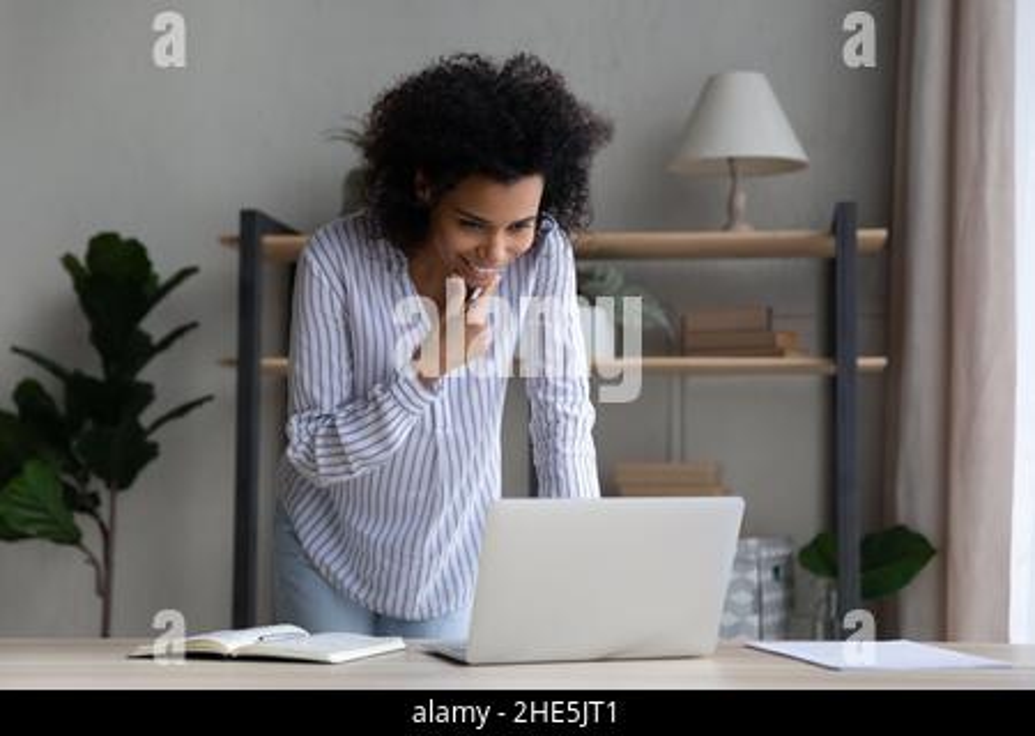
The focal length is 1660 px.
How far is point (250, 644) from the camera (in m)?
1.835
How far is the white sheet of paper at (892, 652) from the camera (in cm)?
188.1
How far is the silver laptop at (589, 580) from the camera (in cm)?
178.0
